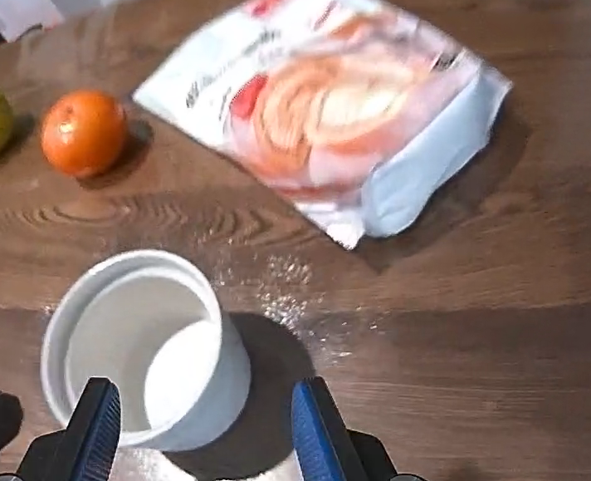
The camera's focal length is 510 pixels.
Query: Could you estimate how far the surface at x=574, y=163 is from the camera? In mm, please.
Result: 256 millimetres
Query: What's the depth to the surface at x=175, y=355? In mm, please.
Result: 245 millimetres
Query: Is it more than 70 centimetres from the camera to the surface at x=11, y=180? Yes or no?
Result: no
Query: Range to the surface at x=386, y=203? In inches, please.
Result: 9.0 inches
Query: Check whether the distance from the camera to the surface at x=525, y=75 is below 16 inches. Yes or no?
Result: yes
